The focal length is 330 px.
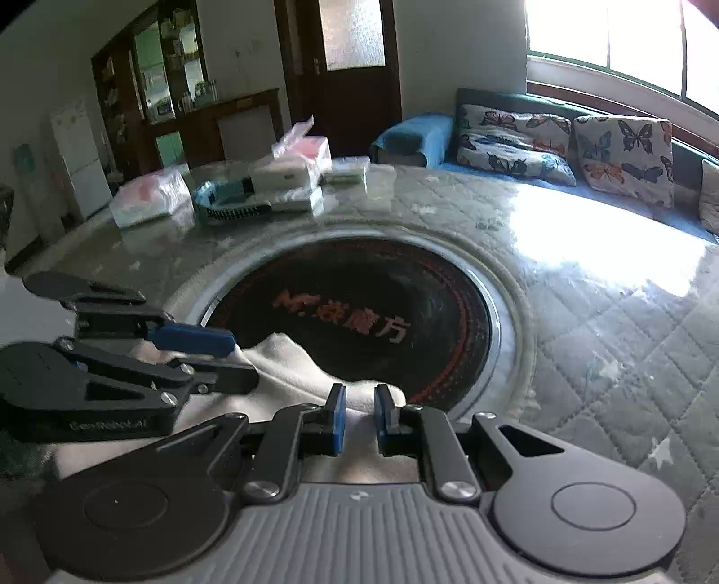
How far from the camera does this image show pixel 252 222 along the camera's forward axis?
38.6 centimetres

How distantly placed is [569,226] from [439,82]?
6.325 feet

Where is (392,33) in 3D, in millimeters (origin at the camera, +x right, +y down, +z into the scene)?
(199, -1861, 1607)

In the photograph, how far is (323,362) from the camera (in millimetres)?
220

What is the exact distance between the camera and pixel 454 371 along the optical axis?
204 millimetres

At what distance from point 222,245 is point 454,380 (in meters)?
0.293

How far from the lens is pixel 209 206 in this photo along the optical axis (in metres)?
0.393

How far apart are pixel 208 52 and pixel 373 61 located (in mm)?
1636

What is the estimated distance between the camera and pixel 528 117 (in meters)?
1.404

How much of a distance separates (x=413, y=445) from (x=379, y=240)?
0.260m

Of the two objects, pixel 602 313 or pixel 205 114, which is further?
pixel 205 114

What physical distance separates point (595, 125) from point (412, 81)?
1172mm

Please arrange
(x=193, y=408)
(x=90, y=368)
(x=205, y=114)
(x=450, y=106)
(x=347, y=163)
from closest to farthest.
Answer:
(x=90, y=368) < (x=193, y=408) < (x=347, y=163) < (x=450, y=106) < (x=205, y=114)

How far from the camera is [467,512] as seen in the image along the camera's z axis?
46mm

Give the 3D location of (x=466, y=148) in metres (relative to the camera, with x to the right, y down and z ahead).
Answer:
(0.528, -0.842, 1.480)

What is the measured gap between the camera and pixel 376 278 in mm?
285

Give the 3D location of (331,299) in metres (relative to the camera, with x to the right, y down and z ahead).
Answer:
(-0.024, -0.012, 0.268)

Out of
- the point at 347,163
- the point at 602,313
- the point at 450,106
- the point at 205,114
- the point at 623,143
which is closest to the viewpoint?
the point at 602,313

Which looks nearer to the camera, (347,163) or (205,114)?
(347,163)

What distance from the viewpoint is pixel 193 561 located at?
0.033 m

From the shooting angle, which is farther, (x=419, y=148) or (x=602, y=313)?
(x=419, y=148)

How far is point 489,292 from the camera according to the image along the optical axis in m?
0.256

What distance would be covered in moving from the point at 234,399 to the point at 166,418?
0.231ft
